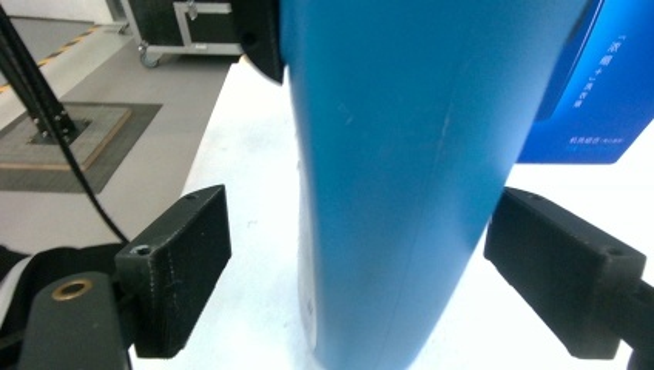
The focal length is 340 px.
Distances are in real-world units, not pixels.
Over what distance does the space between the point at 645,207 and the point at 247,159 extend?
1.083 ft

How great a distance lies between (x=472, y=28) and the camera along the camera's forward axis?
5.8cm

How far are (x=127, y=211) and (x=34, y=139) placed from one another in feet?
2.314

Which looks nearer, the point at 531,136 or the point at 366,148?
the point at 366,148

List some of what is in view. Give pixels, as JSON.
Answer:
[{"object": "bottle", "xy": [417, 168]}]

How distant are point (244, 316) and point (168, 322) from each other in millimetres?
137

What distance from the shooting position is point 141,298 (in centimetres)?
6.4

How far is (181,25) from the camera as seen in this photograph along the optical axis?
6.439 ft

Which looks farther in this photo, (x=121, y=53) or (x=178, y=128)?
(x=121, y=53)

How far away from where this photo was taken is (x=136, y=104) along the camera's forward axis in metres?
1.701

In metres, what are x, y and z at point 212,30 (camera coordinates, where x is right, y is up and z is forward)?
(-0.680, 0.920, 1.985)

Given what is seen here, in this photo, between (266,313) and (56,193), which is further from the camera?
(56,193)

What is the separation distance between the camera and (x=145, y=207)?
3.863 feet

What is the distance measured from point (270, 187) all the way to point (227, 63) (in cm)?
201.8

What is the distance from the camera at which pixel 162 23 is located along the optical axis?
1.957m

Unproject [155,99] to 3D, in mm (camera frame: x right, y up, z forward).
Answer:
(-889, 442, 1730)

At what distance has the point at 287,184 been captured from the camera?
27.8 centimetres

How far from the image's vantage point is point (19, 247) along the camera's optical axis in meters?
1.045
